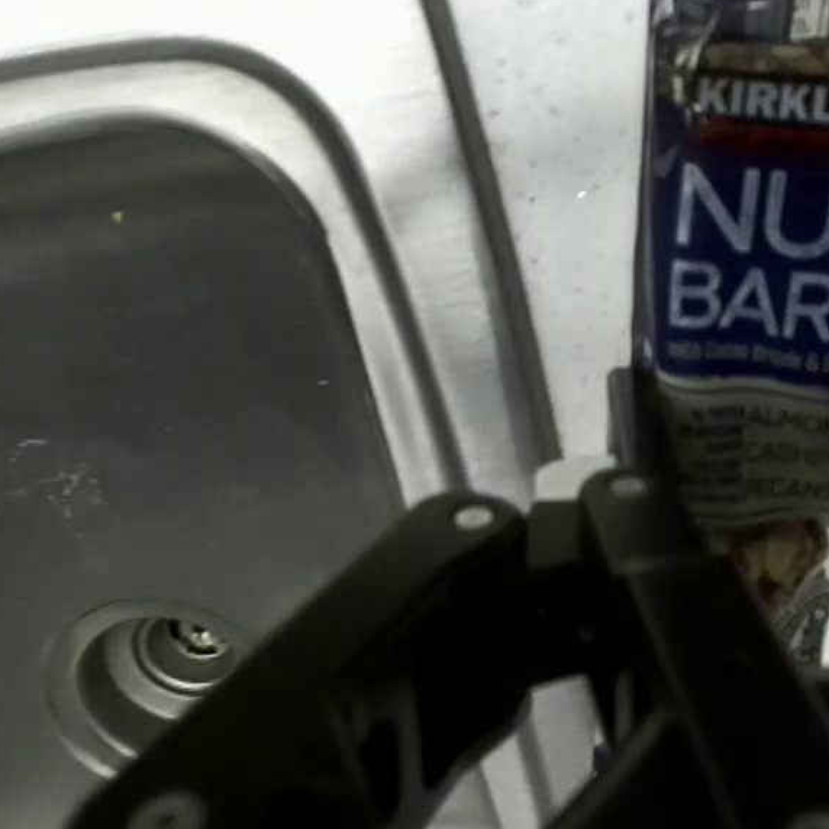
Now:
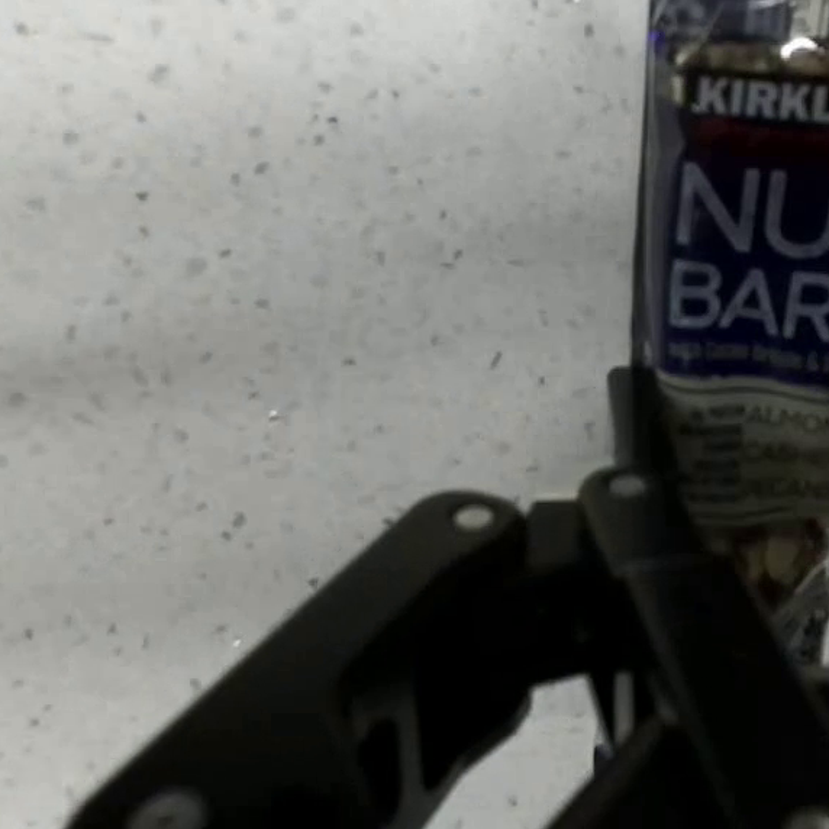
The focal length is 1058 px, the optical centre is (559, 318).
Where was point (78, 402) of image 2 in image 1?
hidden
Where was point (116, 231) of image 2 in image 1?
hidden
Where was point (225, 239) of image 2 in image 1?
hidden
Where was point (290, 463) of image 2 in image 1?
out of view
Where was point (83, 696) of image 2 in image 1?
hidden
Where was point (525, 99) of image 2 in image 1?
out of view
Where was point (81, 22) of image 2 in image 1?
out of view
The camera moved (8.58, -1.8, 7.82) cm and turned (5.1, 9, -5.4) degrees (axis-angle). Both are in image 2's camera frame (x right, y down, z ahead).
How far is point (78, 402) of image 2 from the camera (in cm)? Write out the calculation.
In image 1: hidden, so can't triangulate
Depth: about 21.3 cm
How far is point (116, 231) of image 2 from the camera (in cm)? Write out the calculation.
In image 1: hidden, so can't triangulate
Depth: about 20.4 cm
